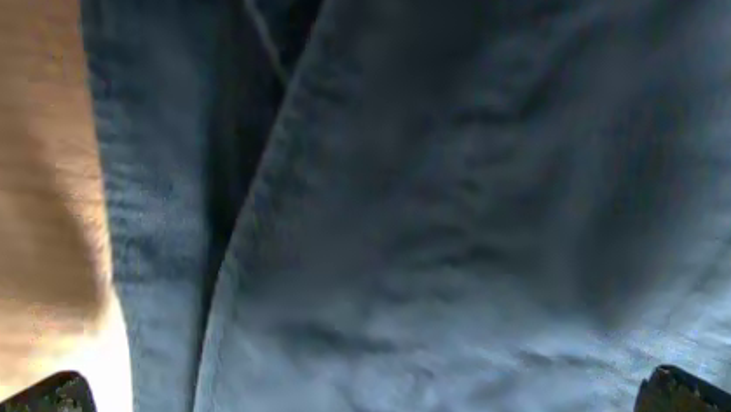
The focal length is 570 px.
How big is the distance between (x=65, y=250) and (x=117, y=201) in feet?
0.044

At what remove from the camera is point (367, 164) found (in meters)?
0.114

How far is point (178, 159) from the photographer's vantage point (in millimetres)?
103

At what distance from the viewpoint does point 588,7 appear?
4.44 inches

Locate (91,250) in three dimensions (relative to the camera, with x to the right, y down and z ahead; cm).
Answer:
(-5.1, 0.8, 10.4)

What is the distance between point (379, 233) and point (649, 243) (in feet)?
0.221

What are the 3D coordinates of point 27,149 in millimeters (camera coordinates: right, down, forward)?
(-58, -10, 96)

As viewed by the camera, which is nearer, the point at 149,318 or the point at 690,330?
the point at 149,318

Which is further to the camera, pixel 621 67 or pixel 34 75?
pixel 621 67

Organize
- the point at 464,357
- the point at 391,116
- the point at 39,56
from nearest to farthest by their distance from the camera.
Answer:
the point at 39,56 → the point at 391,116 → the point at 464,357

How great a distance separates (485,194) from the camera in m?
0.122

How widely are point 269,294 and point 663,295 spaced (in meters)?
0.097

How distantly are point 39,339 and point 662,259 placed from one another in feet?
0.454

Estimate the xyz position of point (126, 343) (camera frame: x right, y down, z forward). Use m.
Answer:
(-0.047, 0.027, 0.112)

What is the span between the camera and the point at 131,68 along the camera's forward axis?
0.096 metres

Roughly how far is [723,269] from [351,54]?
0.111m

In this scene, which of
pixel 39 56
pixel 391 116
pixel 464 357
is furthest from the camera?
pixel 464 357

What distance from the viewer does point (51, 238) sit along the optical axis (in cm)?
10.2

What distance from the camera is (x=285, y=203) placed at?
0.111m

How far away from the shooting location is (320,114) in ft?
0.352

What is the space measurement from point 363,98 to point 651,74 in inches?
2.53

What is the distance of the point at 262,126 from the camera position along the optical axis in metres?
0.105
